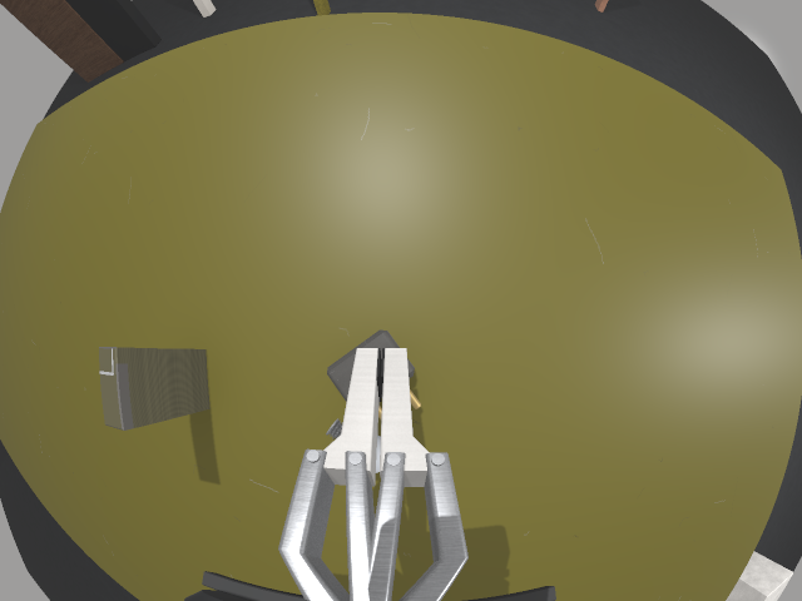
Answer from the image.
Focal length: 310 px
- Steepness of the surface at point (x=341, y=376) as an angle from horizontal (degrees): 1
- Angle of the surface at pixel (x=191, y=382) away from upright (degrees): 0
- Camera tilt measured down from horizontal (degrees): 82
